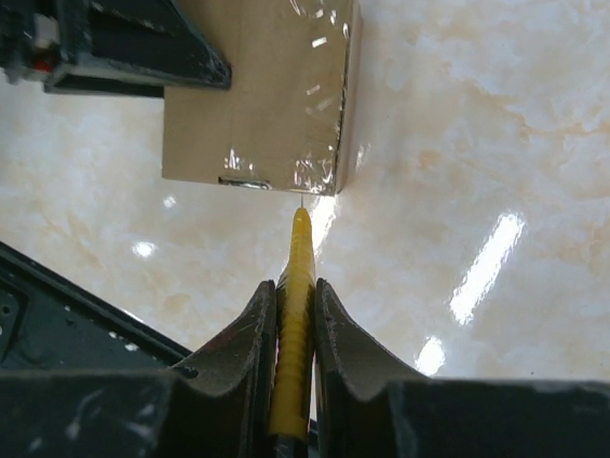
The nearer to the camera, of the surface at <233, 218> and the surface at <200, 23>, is the surface at <200, 23>.
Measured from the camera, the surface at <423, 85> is 26.9 cm away.
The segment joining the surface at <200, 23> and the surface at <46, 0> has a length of 7.8 cm.
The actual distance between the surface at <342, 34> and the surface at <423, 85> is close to 7.8 cm.
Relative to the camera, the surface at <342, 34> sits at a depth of 21.5 cm.
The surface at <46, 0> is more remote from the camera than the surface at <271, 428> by 7.9 cm.
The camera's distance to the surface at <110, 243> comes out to 33.0 cm.
